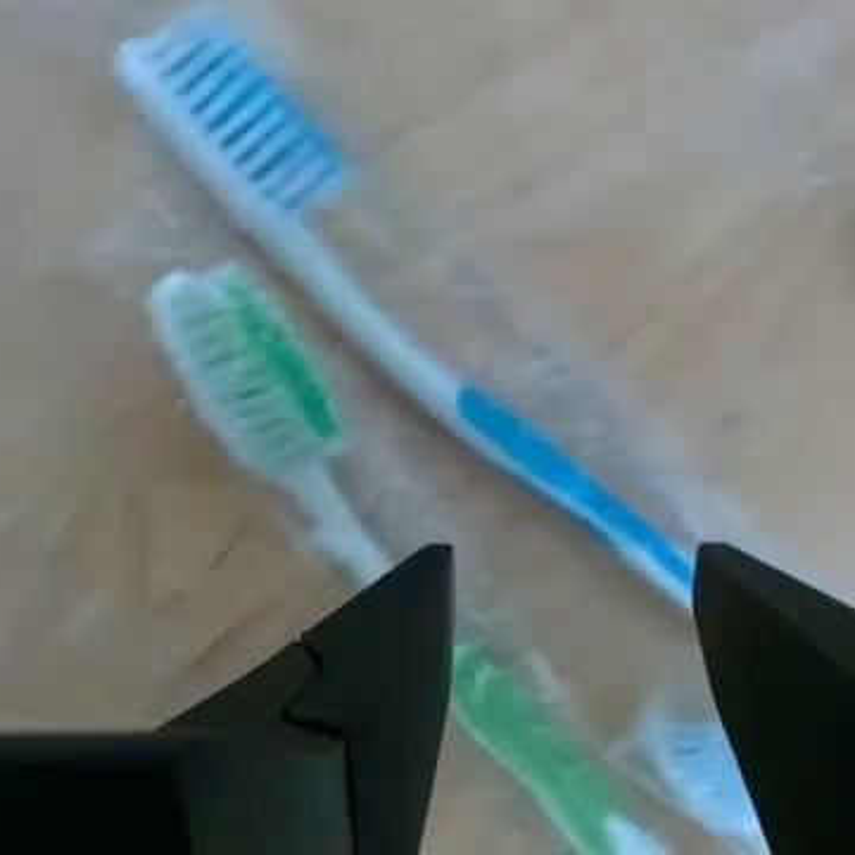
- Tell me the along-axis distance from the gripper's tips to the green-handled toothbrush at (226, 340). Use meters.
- 0.015 m
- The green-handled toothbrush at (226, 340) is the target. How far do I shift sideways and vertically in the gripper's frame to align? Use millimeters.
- left by 51 mm, then up by 30 mm
